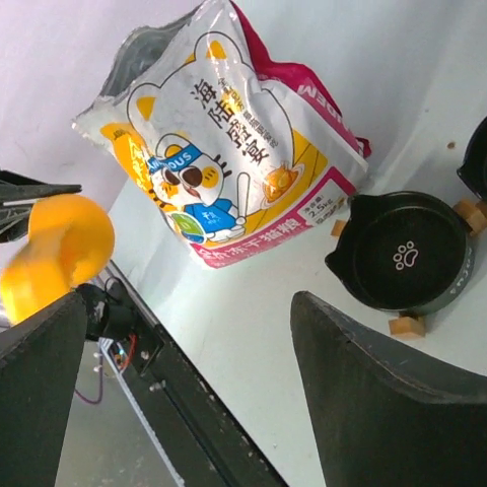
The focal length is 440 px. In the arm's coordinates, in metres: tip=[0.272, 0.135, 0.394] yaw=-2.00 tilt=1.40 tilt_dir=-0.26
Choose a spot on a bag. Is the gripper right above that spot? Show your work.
Bag: pixel (216, 124)
Going straight down, the gripper lands at: (481, 391)
Gap right in the picture ≈ -0.130 m
Gap up in the picture ≈ 0.264 m
Picture right, in the arm's axes = (cos(yaw), sin(yaw)) = (cos(-2.00), sin(-2.00)) = (-0.416, -0.909)
Picture up, in the arm's axes = (-sin(yaw), cos(yaw)) = (0.909, -0.416)
Move = gap right * picture right + gap up * picture up = -0.130 * (-0.416, -0.909) + 0.264 * (0.909, -0.416) = (0.294, 0.008) m
Goal = tip + move = (0.272, 0.135) + (0.294, 0.008) = (0.566, 0.143) m
Distance to move = sqrt(0.294^2 + 0.008^2) = 0.294 m
Lined up (within 0.02 m)? 0.294 >= 0.02, so no
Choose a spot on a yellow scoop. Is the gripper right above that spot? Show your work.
Yellow scoop: pixel (64, 256)
Going straight down, the gripper lands at: (481, 391)
Gap right in the picture ≈ -0.118 m
Gap up in the picture ≈ 0.057 m
Picture right, in the arm's axes = (cos(yaw), sin(yaw)) = (cos(-2.00), sin(-2.00)) = (-0.416, -0.909)
Picture up, in the arm's axes = (-sin(yaw), cos(yaw)) = (0.909, -0.416)
Move = gap right * picture right + gap up * picture up = -0.118 * (-0.416, -0.909) + 0.057 * (0.909, -0.416) = (0.101, 0.084) m
Goal = tip + move = (0.272, 0.135) + (0.101, 0.084) = (0.373, 0.219) m
Distance to move = sqrt(0.101^2 + 0.084^2) = 0.131 m
Lined up (within 0.02 m)? 0.131 >= 0.02, so no
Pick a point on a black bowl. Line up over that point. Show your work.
Black bowl: pixel (399, 261)
Going straight down, the gripper lands at: (481, 391)
Gap right in the picture ≈ -0.037 m
Gap up in the picture ≈ 0.135 m
Picture right, in the arm's axes = (cos(yaw), sin(yaw)) = (cos(-2.00), sin(-2.00)) = (-0.416, -0.909)
Picture up, in the arm's axes = (-sin(yaw), cos(yaw)) = (0.909, -0.416)
Move = gap right * picture right + gap up * picture up = -0.037 * (-0.416, -0.909) + 0.135 * (0.909, -0.416) = (0.138, -0.023) m
Goal = tip + move = (0.272, 0.135) + (0.138, -0.023) = (0.410, 0.112) m
Distance to move = sqrt(0.138^2 + (-0.023)^2) = 0.140 m
Already lined up (within 0.02 m)? 0.140 >= 0.02, so no
